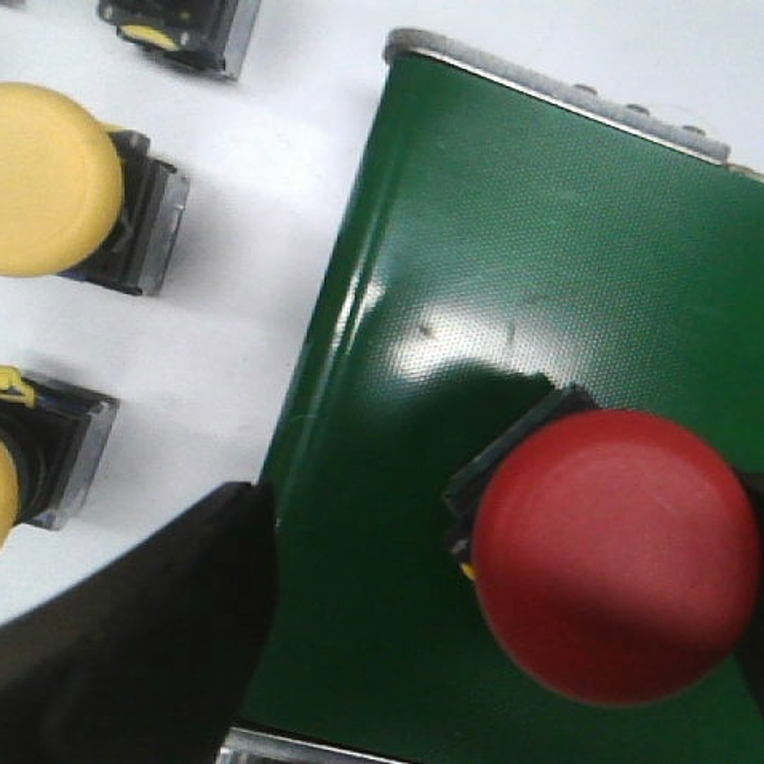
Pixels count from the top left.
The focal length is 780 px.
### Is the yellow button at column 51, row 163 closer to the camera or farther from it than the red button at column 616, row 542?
Farther

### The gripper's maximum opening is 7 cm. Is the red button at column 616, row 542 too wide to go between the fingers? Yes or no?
No

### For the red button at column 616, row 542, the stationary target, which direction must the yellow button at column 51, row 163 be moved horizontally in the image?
Right

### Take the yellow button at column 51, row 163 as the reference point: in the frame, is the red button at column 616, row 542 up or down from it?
Down

